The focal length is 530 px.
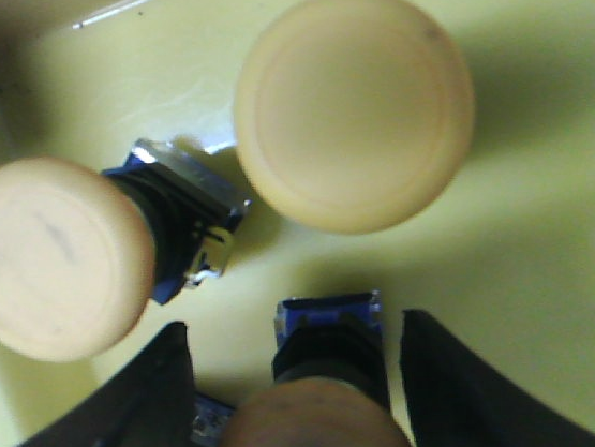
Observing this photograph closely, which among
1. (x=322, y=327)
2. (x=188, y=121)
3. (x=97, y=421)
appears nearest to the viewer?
(x=97, y=421)

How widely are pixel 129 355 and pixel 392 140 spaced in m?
0.135

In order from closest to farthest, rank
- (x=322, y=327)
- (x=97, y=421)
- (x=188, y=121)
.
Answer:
1. (x=97, y=421)
2. (x=322, y=327)
3. (x=188, y=121)

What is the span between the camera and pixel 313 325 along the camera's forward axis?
14.5cm

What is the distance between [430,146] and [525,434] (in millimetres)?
42

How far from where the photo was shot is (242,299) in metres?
0.171

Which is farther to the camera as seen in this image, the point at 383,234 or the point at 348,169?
the point at 383,234

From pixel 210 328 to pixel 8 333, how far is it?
0.265 feet

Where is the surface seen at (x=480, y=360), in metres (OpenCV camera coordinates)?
(0.032, 0.024, 0.092)

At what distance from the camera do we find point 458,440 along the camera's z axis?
8.5 cm

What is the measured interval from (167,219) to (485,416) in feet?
0.260

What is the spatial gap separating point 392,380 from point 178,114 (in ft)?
0.354

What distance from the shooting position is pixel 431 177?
0.084 metres

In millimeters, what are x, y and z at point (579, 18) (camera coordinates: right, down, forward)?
(78, -56, 147)

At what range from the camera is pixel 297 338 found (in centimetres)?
13.8

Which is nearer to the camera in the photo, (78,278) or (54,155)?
(78,278)

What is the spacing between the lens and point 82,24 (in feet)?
0.538

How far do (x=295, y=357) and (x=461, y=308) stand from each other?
0.061 m

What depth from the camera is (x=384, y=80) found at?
8.2 centimetres

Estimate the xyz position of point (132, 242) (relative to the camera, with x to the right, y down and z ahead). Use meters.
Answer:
(-0.029, 0.003, 0.094)

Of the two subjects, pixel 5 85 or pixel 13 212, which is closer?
pixel 13 212

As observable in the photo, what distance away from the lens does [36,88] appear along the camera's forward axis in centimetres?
17.0

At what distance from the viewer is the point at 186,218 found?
132 millimetres
